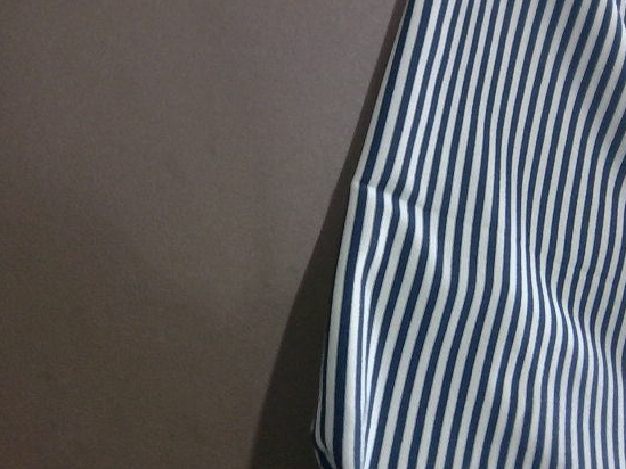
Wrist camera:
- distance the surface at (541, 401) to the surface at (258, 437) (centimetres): 10.5
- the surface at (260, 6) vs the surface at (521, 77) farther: surface at (521, 77)
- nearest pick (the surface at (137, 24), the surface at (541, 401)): surface at (137, 24)
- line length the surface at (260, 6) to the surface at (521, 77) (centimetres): 10.4
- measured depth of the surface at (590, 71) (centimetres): 21.3
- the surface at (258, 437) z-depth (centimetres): 16.3
